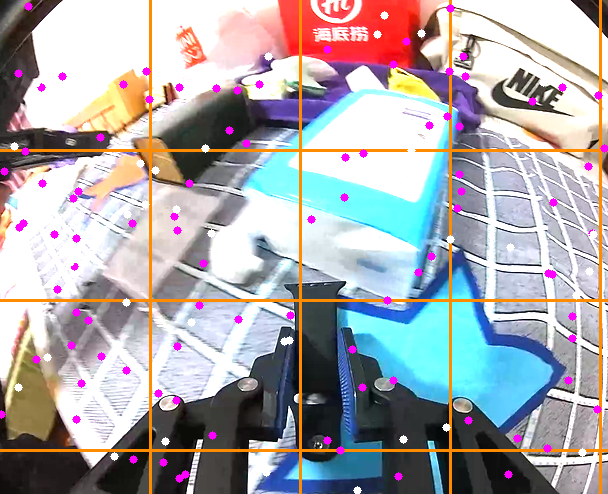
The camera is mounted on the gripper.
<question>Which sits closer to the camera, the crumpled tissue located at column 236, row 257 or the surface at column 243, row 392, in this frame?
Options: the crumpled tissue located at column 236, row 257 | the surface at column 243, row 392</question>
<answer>the surface at column 243, row 392</answer>
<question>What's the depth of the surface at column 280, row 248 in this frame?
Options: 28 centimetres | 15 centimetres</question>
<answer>15 centimetres</answer>
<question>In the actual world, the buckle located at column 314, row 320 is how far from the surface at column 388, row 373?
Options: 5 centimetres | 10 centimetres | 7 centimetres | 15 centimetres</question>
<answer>5 centimetres</answer>
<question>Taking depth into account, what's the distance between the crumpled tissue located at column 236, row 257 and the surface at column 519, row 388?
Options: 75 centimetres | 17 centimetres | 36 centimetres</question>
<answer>17 centimetres</answer>
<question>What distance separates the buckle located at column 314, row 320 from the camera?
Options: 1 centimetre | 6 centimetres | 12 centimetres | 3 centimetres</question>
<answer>12 centimetres</answer>
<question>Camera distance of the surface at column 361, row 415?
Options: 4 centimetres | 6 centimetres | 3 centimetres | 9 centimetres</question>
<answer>6 centimetres</answer>
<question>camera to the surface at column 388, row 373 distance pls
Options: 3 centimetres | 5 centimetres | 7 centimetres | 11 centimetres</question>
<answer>11 centimetres</answer>
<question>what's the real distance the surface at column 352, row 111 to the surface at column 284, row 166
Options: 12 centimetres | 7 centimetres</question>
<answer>7 centimetres</answer>
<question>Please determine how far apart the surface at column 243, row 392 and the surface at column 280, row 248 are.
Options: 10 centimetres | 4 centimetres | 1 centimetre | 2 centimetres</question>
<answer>10 centimetres</answer>
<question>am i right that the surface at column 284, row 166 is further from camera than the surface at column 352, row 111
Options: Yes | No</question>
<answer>No</answer>
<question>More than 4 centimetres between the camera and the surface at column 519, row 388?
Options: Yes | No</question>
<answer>Yes</answer>
